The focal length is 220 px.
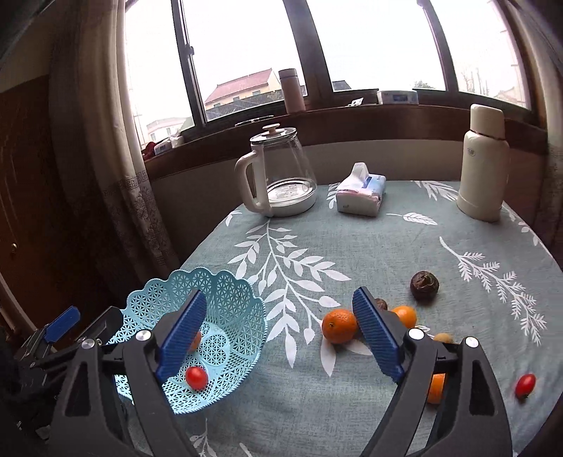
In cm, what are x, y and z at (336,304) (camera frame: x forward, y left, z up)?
(26.7, -7.5, -9.6)

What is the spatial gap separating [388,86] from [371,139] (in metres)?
0.284

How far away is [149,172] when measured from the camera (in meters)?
0.907

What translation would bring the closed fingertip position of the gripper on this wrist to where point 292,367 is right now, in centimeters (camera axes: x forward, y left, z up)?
(7.6, -1.3, -11.3)

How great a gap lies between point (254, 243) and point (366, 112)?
1.726ft

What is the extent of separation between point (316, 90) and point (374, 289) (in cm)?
73.9

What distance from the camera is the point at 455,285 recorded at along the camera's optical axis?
0.743 ft

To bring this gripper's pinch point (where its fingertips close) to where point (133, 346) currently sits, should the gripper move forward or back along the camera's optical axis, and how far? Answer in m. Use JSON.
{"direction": "back", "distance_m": 0.068}

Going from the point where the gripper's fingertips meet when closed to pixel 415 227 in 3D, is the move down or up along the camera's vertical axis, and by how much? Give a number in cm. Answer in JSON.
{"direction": "up", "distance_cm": 4.5}

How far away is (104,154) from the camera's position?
0.756 m

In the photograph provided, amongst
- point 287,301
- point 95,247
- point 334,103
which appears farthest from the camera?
point 95,247

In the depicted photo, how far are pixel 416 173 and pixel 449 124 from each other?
0.220 m

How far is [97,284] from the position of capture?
118.7cm

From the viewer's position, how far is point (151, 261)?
3.325 ft

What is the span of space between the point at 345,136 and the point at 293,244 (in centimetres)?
43.9

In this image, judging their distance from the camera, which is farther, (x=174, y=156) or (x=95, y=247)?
(x=95, y=247)

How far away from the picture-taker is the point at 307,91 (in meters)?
0.694

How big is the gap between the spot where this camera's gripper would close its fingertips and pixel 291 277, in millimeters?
204

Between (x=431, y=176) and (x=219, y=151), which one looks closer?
(x=431, y=176)

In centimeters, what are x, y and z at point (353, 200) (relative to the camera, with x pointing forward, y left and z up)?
(43.5, -15.4, 6.7)

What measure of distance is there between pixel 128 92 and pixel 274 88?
27.26 inches

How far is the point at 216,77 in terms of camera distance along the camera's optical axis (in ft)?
2.466

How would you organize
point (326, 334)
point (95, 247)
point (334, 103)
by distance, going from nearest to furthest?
point (326, 334) < point (334, 103) < point (95, 247)

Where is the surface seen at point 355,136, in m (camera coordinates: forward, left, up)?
(0.614, -0.243, 0.305)

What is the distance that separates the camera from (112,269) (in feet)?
3.824

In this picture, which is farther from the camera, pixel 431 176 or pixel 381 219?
pixel 431 176

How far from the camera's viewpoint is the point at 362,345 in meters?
0.208
